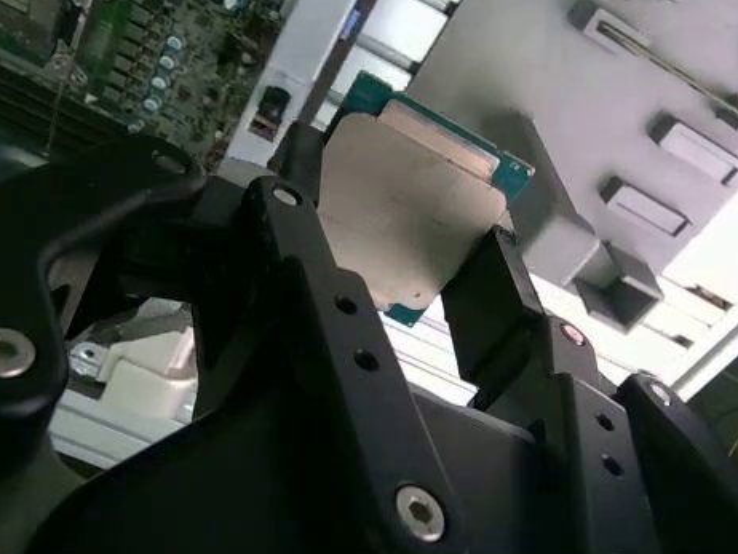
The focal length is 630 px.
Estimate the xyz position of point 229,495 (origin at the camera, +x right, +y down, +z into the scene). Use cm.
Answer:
(-1.4, 2.2, 6.5)

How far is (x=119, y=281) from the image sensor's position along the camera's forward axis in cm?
9.9

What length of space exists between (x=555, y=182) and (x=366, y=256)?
0.180 meters

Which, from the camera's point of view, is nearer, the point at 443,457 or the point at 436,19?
the point at 443,457

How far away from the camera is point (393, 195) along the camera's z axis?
14.0 centimetres

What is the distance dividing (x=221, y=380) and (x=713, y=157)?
377 millimetres

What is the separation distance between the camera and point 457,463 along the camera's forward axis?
82mm

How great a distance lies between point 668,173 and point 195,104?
0.297 m

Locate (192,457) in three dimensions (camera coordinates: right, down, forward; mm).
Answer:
(-18, 19, 66)

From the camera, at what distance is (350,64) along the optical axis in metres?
0.372

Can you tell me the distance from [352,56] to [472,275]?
26.1 centimetres

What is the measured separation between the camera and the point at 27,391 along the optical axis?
0.190ft

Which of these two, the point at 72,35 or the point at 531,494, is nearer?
the point at 531,494

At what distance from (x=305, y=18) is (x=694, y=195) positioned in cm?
31.0

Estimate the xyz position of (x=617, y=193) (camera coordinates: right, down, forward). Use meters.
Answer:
(0.155, -0.052, 0.394)

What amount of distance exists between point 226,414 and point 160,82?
32.7 centimetres

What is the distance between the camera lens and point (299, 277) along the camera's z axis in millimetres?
87

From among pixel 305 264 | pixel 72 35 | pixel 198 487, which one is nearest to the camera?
pixel 198 487

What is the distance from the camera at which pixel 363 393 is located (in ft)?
0.240

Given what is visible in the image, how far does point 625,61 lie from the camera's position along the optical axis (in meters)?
0.361

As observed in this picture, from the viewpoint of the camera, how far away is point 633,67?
1.192ft

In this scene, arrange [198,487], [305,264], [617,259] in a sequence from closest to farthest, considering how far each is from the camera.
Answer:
[198,487] < [305,264] < [617,259]
